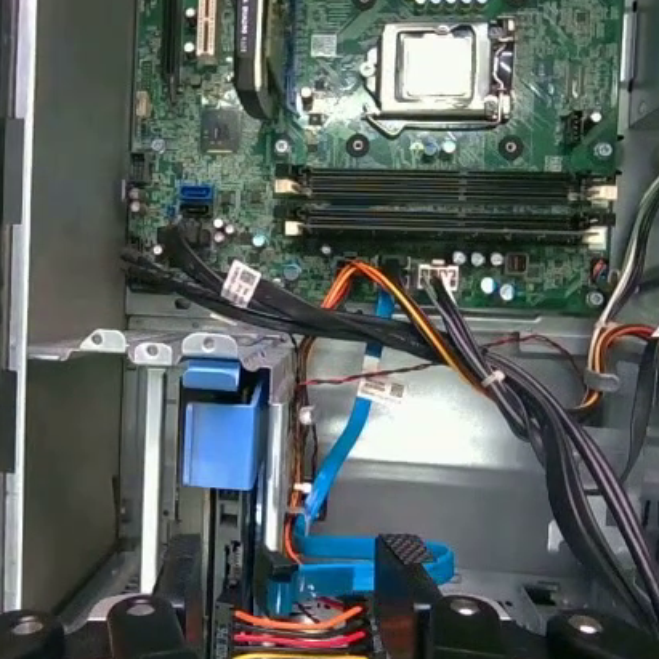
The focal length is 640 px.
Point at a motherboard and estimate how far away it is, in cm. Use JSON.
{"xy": [390, 95], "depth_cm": 31.9}
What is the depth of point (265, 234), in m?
0.333
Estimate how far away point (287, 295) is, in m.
0.264
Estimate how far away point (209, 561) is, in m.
0.204
